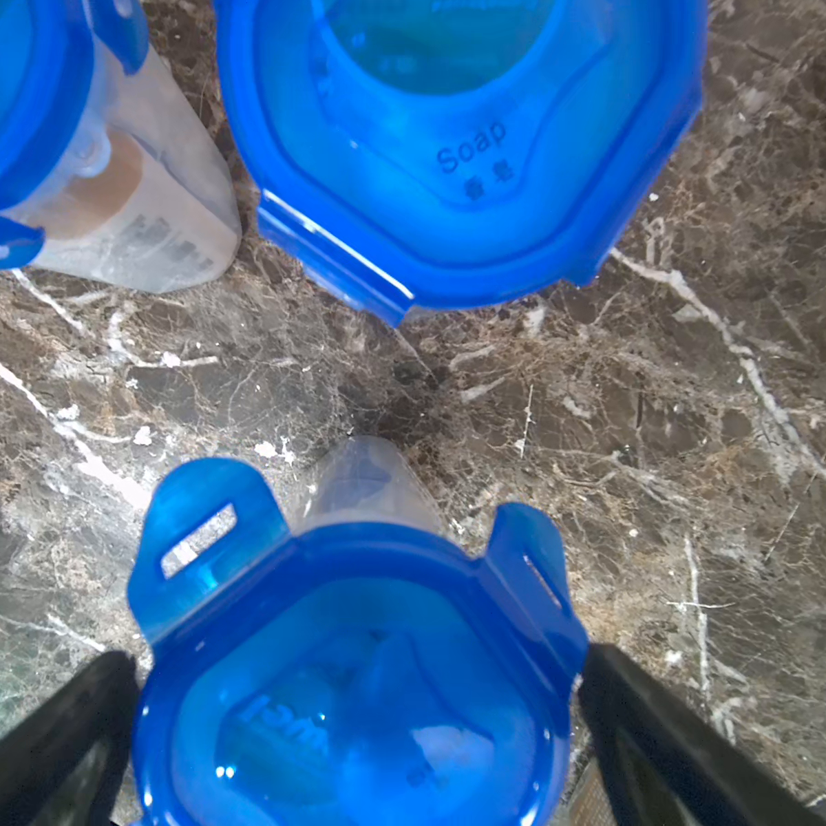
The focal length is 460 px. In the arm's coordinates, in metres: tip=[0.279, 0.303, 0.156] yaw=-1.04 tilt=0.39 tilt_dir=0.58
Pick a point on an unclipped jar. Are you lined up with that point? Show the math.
Unclipped jar: pixel (358, 730)
Where the gripper would land: (361, 673)
Gap right in the picture ≈ 0.000 m
Gap up in the picture ≈ -0.004 m
Picture right, in the arm's axes = (cos(yaw), sin(yaw)) = (cos(-1.04), sin(-1.04)) = (0.506, -0.862)
Picture up, in the arm's axes = (-sin(yaw), cos(yaw)) = (0.862, 0.506)
Move = gap right × picture right + gap up × picture up = 0.000 × (0.506, -0.862) + (-0.004) × (0.862, 0.506) = (-0.003, -0.002) m
New position = tip + move = (0.279, 0.303) + (-0.003, -0.002) = (0.276, 0.301) m
Distance to move = √((-0.003)² + (-0.002)²) = 0.004 m
Lined up (within 0.02 m)? 0.004 < 0.02, so yes
